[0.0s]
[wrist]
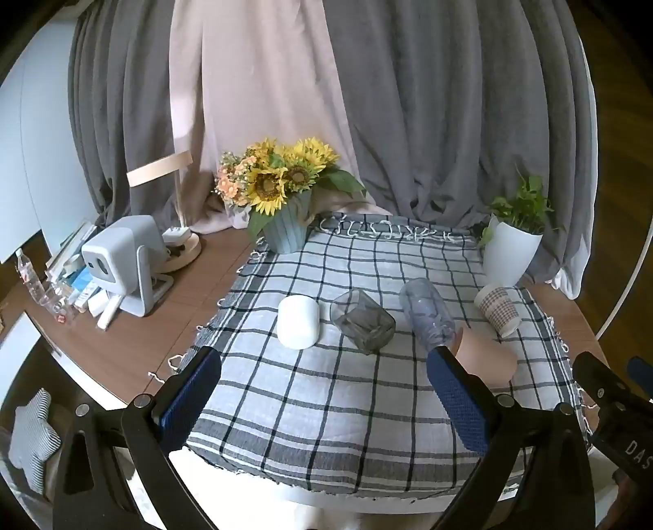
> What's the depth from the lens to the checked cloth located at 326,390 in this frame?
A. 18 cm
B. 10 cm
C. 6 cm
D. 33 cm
D.
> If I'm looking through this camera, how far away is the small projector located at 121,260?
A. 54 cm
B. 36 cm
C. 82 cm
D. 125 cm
B.
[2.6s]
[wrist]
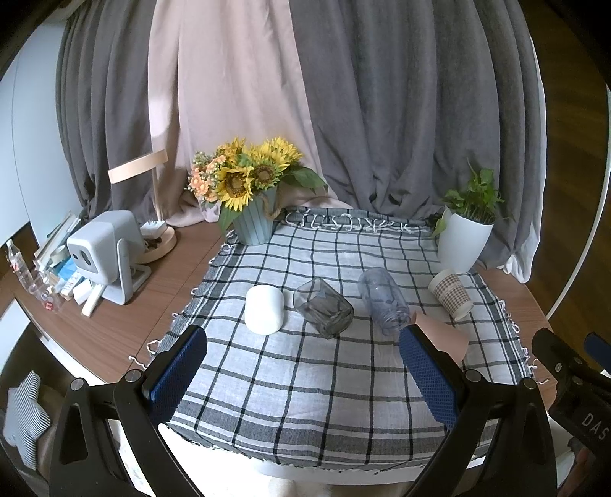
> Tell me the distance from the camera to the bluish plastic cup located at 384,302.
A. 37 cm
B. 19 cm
A.
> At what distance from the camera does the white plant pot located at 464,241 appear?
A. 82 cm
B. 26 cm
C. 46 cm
C.
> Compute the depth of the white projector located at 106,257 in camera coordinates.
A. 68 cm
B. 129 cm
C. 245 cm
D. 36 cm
D.
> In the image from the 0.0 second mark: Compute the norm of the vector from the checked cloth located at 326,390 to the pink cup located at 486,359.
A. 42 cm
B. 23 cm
B.
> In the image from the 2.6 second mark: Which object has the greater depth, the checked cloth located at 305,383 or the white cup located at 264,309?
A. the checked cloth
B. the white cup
B.
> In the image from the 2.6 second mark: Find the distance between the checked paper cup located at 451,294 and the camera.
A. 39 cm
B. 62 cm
A.
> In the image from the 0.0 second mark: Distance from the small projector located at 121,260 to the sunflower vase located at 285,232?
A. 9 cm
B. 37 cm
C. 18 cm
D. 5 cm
B.
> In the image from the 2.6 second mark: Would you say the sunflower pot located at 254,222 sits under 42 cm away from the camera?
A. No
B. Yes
A.
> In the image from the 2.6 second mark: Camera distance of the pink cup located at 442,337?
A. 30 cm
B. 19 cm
A.
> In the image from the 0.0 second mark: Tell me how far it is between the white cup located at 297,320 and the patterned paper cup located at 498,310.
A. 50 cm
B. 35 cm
B.
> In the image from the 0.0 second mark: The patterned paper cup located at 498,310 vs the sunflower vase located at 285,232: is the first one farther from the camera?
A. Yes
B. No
B.
